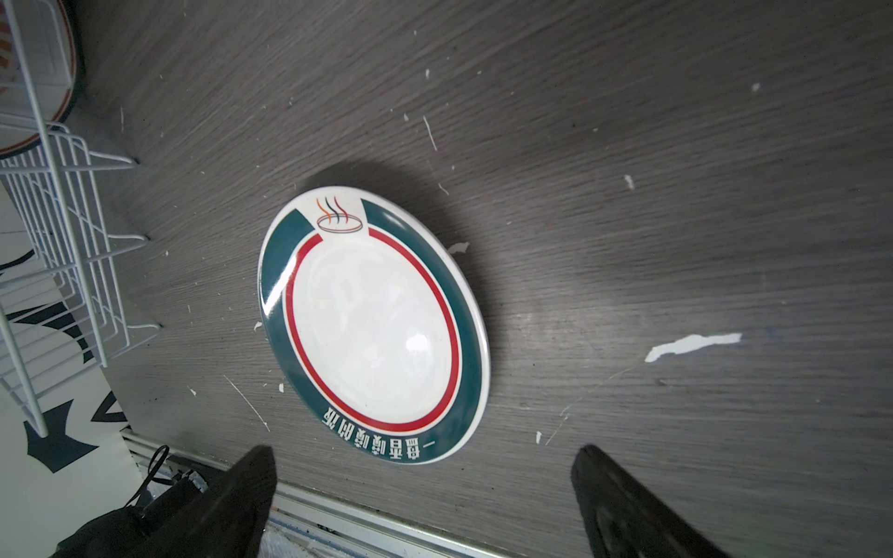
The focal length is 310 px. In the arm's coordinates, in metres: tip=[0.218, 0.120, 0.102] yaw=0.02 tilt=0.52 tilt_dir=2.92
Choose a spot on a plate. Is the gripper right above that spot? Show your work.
Plate: pixel (373, 322)
Spot straight below the gripper: (514, 329)
Error right in the image ≈ -0.091 m
Error up in the image ≈ -0.015 m (measured in the arm's xy plane; from this camera angle, the point appears above the landing spot)
Image right, in the arm's axes = (cos(yaw), sin(yaw)) = (cos(0.02), sin(0.02)) = (1.000, 0.020)
Image up, in the arm's axes = (-sin(yaw), cos(yaw)) = (-0.020, 1.000)
Move = error right × image right + error up × image up = -0.091 × (1.000, 0.020) + (-0.015) × (-0.020, 1.000) = (-0.091, -0.017) m
New position = tip + move = (0.218, 0.120) + (-0.091, -0.017) = (0.127, 0.103) m
Distance to move = √((-0.091)² + (-0.017)²) = 0.093 m
Lined up (within 0.02 m)? 0.093 ≥ 0.02, so no
